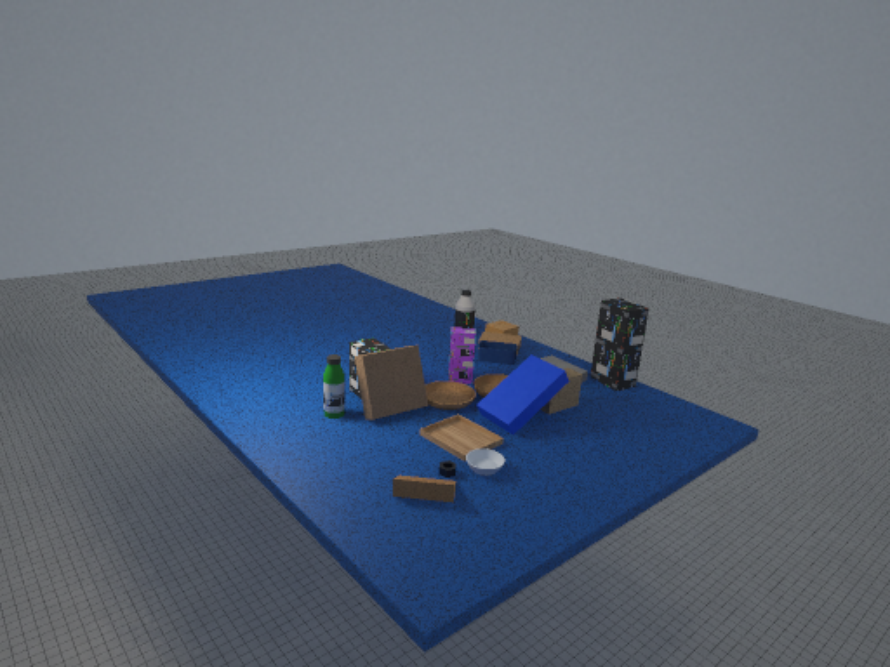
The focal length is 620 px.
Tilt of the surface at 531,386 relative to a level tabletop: 30 degrees
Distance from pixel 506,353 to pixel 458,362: 20.8 cm
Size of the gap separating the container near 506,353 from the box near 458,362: 12.6 cm
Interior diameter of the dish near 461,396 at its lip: 12.9 cm
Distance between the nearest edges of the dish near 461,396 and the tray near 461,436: 3.3 cm
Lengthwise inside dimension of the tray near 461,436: 13.7 cm
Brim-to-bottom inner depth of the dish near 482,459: 1.7 cm
